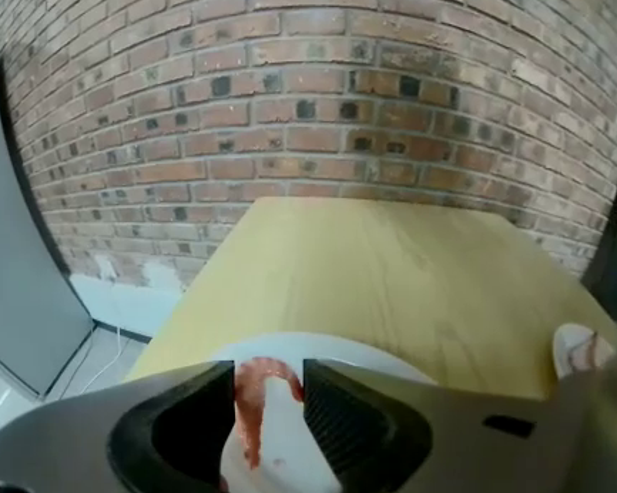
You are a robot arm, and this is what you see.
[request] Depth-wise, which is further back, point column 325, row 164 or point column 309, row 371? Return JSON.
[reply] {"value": "point column 325, row 164"}
